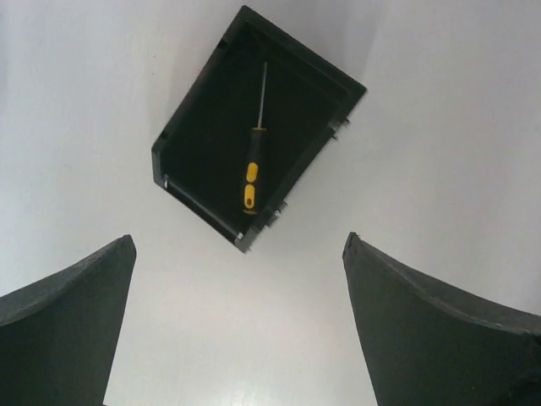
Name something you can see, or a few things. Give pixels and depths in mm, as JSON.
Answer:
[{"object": "screwdriver", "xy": [252, 173], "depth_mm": 340}, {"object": "bin", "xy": [207, 144], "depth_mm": 354}]

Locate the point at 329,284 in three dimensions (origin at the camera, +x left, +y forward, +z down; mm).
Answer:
(-59, 380, 84)

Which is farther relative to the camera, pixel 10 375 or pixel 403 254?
pixel 403 254

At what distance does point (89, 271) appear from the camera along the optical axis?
0.331 ft

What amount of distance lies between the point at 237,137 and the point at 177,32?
13.1 centimetres

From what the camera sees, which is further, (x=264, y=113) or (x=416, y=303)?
(x=264, y=113)

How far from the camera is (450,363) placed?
0.253ft

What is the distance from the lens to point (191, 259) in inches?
15.69

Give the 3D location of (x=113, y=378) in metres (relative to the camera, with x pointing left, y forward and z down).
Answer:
(0.195, 0.435, 0.218)

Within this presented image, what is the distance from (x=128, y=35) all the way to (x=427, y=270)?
1.283ft

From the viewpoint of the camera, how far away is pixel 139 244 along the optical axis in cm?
40.6

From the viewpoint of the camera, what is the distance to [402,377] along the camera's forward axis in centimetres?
9.9

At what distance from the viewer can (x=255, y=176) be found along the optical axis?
0.338 m

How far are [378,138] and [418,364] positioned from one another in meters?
0.291

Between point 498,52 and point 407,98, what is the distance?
8.2 cm

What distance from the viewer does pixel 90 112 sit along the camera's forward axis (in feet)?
1.305

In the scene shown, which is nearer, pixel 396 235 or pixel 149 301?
pixel 396 235

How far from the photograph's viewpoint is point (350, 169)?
14.27 inches
